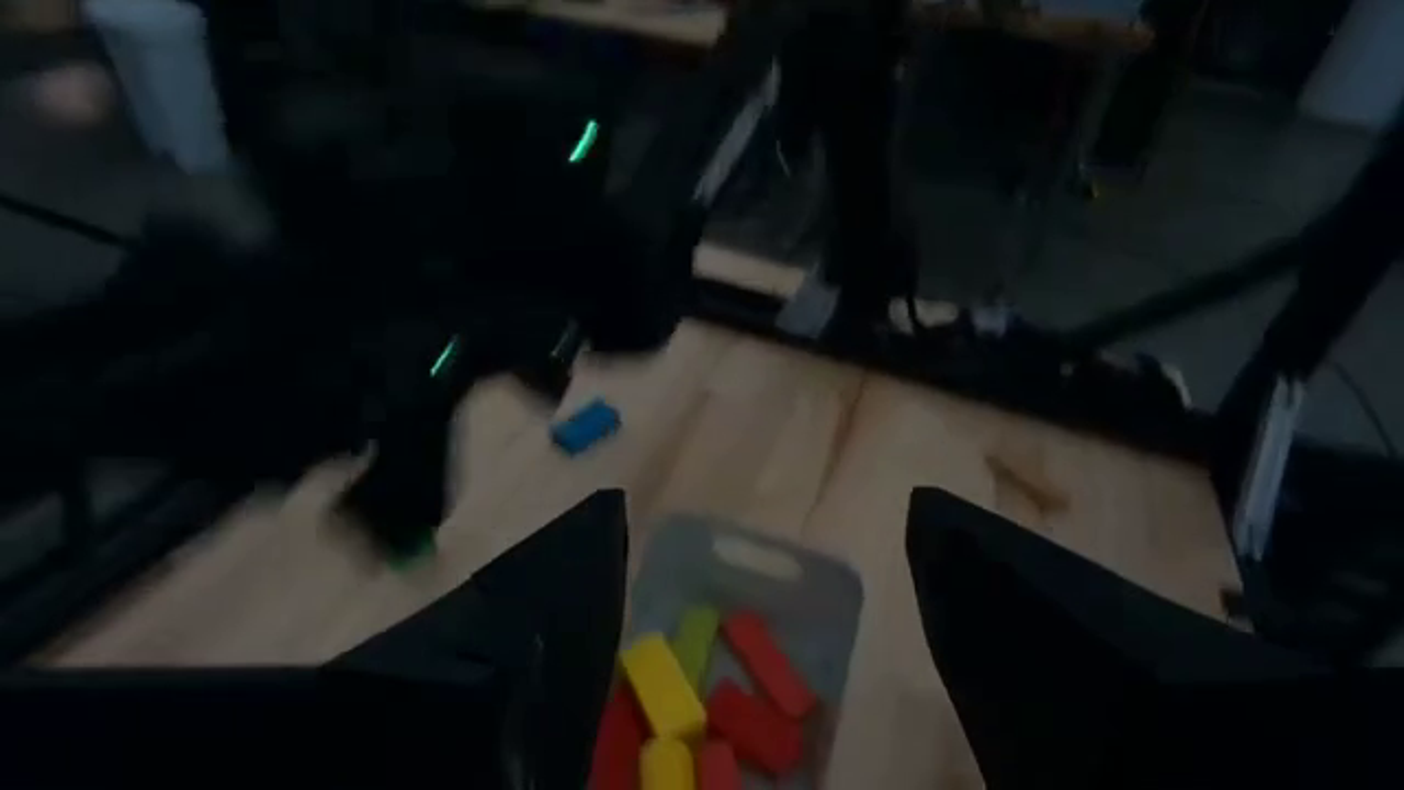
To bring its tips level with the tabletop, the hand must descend 12.8 in.
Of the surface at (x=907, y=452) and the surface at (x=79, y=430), the surface at (x=79, y=430) is higher.
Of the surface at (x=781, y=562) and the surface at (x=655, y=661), the surface at (x=781, y=562) is higher.
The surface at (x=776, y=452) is 0.0 in above the tabletop.
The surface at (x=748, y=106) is 12.2 in above the tabletop.
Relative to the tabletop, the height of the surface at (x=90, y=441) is 10.6 in.
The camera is 15.9 in above the tabletop.
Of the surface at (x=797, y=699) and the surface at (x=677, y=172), the surface at (x=677, y=172) is higher.
